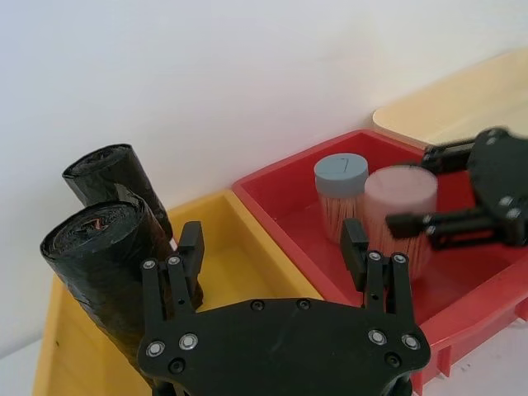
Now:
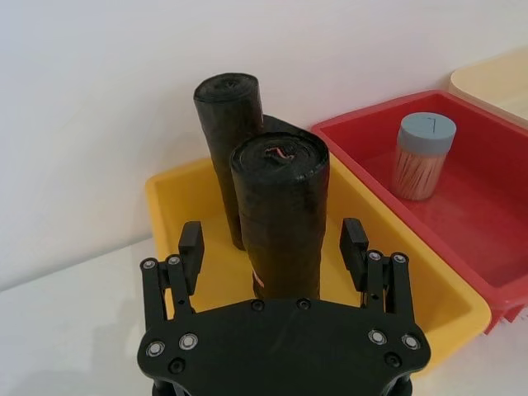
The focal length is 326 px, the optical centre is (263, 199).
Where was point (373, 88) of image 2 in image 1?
[291, 137]
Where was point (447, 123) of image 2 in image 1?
[360, 161]
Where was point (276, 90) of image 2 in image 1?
[182, 153]
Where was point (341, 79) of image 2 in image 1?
[253, 133]
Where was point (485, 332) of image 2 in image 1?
[417, 392]
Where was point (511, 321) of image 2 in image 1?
[447, 374]
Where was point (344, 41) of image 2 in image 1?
[245, 98]
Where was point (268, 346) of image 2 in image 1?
on the gripper
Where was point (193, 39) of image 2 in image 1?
[77, 118]
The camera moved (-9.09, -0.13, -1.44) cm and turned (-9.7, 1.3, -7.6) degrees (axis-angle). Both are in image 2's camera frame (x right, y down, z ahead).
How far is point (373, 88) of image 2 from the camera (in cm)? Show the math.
Same point in image 1: (291, 137)
Lens distortion: small
With the camera's turn undone = (291, 137) rotated by (9.7, -1.3, 7.6) degrees = (297, 82)
Parallax in x = 297 - 373 = -76 px
Pixels from centre = 297 - 263 = 34 px
Depth = (focal length * move right - pixels from centre * move ahead) / parallax = (326 * (-9.09) - 34 * (-1.44)) / (-76) = (-2963.34 - (-48.96)) / (-76) = -2914.38 / (-76) = 38.3 cm
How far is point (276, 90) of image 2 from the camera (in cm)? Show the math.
Same point in image 1: (182, 153)
Lens distortion: small
With the camera's turn undone = (182, 153) rotated by (9.7, -1.3, 7.6) degrees = (181, 83)
Parallax in x = 181 - 276 = -95 px
Pixels from centre = 181 - 263 = -82 px
Depth = (focal length * move right - pixels from centre * move ahead) / parallax = (326 * (-9.09) - (-82) * (-1.44)) / (-95) = (-2963.34 - 118.08) / (-95) = -3081.42 / (-95) = 32.4 cm
